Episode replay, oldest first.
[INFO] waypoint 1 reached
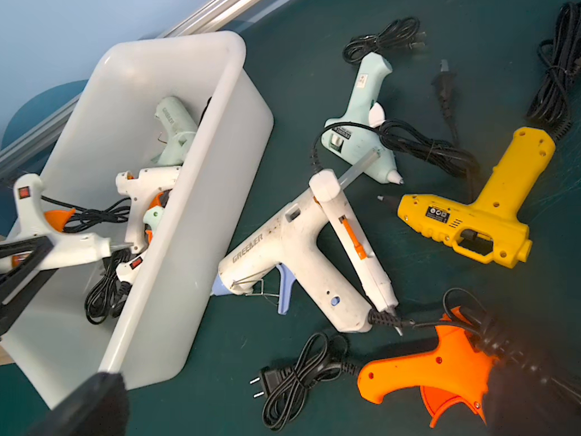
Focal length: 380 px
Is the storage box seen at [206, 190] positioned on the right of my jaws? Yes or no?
no
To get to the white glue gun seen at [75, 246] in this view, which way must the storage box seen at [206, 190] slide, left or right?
left
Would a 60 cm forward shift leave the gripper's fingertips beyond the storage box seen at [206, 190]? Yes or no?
yes
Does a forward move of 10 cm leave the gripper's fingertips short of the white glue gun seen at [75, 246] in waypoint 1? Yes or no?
yes
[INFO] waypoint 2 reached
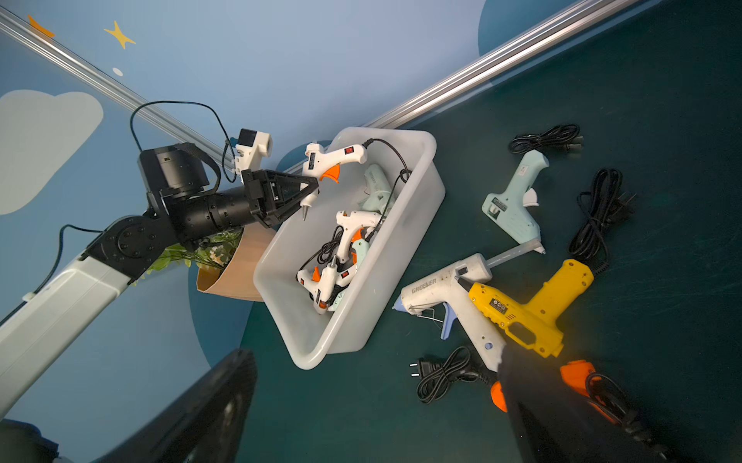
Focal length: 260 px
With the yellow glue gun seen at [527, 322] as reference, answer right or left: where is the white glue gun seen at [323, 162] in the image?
left
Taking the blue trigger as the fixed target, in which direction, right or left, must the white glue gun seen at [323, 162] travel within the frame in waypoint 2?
right
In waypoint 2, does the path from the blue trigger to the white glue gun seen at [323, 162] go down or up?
up
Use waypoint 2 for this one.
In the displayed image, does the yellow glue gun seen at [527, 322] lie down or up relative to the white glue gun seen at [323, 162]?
down
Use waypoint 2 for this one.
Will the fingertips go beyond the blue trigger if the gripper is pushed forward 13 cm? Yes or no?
no
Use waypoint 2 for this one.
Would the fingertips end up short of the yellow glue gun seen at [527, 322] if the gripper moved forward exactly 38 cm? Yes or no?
no
